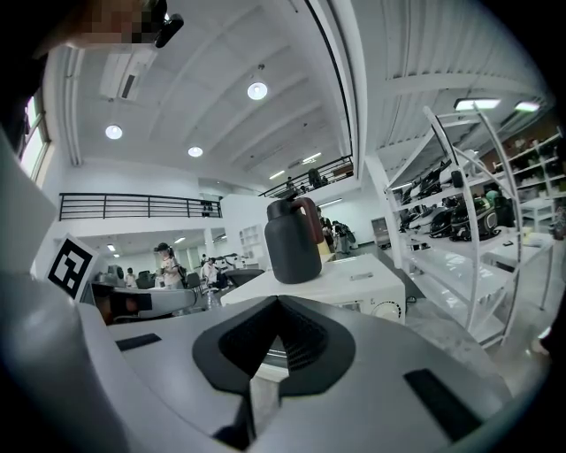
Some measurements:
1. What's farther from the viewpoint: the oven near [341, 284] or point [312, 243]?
Point [312, 243].
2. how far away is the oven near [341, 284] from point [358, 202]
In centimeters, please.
It comes to 574.4 centimeters.
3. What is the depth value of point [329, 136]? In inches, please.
194.4 inches.
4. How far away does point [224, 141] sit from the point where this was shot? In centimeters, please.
Approximately 474.3 centimeters.
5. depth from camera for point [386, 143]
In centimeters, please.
Looks like 230.6 centimeters.
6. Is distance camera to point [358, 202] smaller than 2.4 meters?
no
